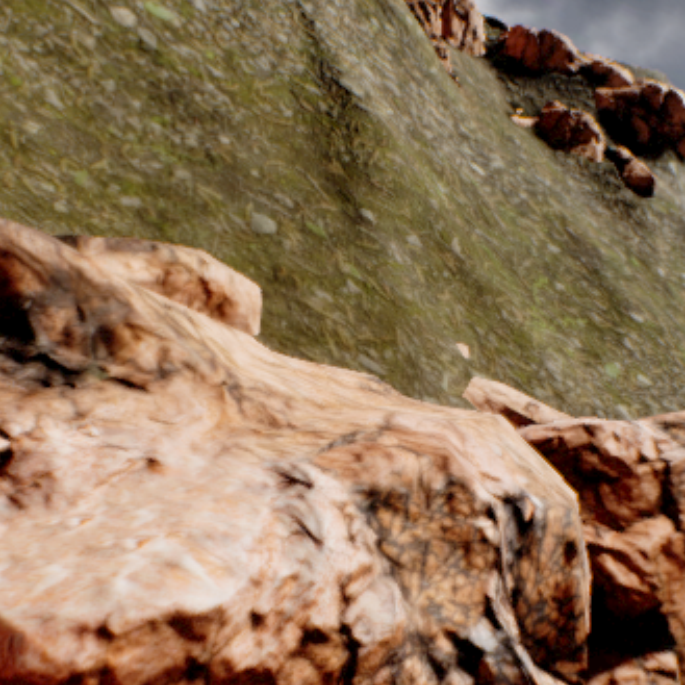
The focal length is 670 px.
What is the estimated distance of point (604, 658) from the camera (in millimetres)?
19832

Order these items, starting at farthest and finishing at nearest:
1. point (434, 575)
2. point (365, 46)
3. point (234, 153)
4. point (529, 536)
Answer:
point (365, 46) > point (234, 153) > point (529, 536) > point (434, 575)

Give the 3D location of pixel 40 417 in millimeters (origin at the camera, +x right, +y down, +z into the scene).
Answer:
(-6550, 1708, 14674)

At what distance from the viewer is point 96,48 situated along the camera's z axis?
103ft

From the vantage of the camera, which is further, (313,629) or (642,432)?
(642,432)

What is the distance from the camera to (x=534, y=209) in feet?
161

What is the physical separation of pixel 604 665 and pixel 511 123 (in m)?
50.0

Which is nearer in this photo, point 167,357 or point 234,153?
point 167,357

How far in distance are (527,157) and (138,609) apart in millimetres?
54540

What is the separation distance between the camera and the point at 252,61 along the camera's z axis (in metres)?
38.3

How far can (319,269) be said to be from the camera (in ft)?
94.8

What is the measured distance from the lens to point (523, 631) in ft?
50.1

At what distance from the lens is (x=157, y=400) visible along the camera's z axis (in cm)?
1655

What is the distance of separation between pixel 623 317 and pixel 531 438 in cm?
2325

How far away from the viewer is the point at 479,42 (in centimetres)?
6960

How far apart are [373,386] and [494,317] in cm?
1201

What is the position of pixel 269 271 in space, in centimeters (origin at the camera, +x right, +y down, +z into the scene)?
(-286, -267, 2736)

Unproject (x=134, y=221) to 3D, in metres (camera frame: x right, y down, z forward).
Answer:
(-7.59, -4.26, 25.58)

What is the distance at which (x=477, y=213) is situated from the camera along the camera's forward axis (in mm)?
42429

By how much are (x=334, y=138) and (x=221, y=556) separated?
30011 mm

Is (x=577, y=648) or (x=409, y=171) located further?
(x=409, y=171)

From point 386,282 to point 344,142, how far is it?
10246 mm

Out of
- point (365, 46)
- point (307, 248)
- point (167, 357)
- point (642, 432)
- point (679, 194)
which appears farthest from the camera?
point (679, 194)
